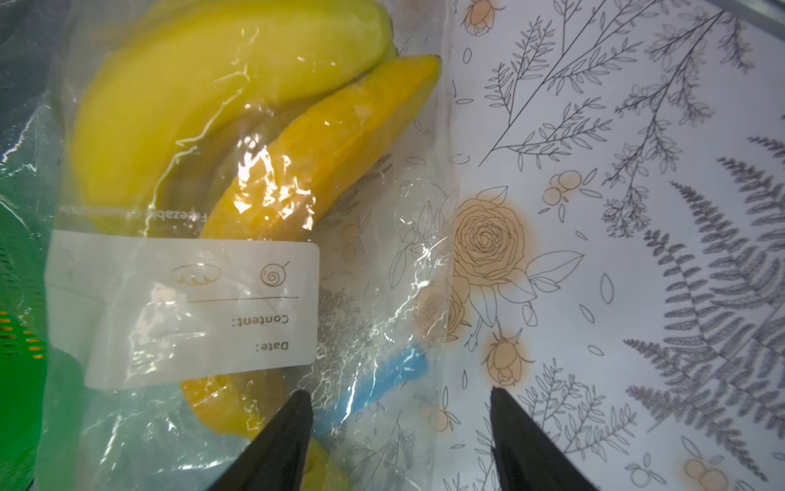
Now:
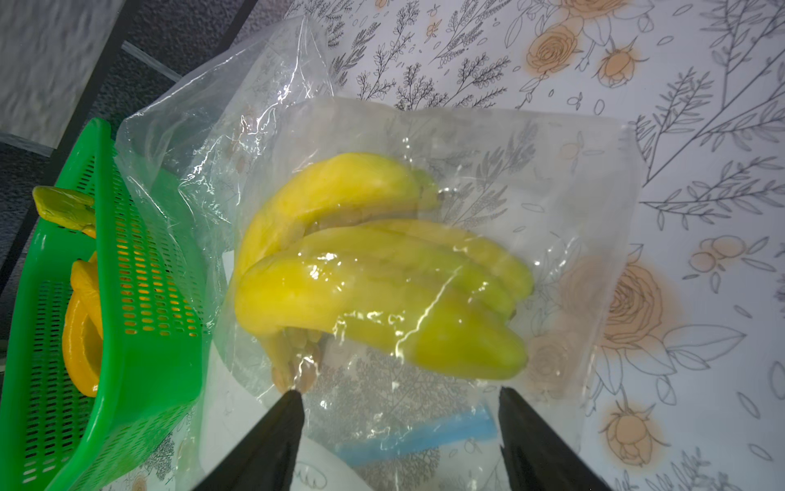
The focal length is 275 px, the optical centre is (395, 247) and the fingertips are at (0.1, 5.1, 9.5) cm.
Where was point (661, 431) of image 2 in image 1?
[527, 351]
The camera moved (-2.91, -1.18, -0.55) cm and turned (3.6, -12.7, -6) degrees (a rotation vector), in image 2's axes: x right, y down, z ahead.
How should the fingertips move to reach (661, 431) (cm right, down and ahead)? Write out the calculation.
In image 1: (527, 351)
Lens distortion: small
Without the rotation = (527, 351) rotated by (-3.6, 12.7, 6) degrees = (603, 408)
Disparity in x = 603 - 661 = -58 px
Pixels from centre = 603 - 395 = 208 px
Depth = (focal length × move right - pixels from centre × move ahead) / disparity = (275 × (-2.91) - 208 × (-0.55)) / (-58) = (-800.25 - (-114.4)) / (-58) = -685.85 / (-58) = 11.8 cm
Right of the camera ≈ 11.4 cm
Down from the camera ≈ 7.4 cm
Offset = (right, down, depth) - fingertips = (11.4, 7.4, 11.8) - (0.1, 5.1, 9.5) = (11.3, 2.3, 2.3) cm
If I closed now, would that point be between the fingertips? no
